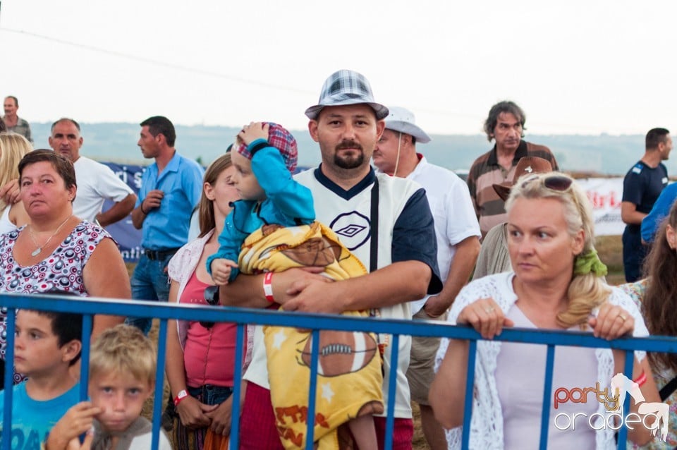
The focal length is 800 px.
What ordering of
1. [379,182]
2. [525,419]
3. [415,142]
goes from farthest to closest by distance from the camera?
[415,142] > [379,182] > [525,419]

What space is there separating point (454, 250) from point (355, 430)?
2.04 metres

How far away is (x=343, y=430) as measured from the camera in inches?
105

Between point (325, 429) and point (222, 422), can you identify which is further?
point (222, 422)

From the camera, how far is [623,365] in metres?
2.42

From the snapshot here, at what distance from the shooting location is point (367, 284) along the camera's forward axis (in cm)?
269

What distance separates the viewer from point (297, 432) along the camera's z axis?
2.58m

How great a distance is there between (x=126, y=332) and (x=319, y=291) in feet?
2.30

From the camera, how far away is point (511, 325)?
2383 millimetres

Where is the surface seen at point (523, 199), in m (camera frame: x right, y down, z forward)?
(0.60, -0.08, 2.59)

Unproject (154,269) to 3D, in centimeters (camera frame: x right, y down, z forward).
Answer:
(-154, 37, 665)

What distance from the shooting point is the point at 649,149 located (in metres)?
8.29

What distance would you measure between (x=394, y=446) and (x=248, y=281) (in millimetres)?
799

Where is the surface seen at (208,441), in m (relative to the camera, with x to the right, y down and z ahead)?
(-0.53, 0.88, 3.26)

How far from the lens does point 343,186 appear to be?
3006mm

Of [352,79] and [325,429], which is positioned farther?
[352,79]

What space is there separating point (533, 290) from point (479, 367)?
1.02 feet

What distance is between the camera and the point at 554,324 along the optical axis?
2.52 meters

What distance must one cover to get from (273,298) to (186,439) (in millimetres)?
1039

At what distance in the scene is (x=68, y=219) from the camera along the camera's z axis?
3.71m

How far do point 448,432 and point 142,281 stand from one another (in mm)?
4550

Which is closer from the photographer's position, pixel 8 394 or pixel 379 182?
pixel 8 394

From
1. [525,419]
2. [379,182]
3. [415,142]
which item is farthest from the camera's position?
[415,142]
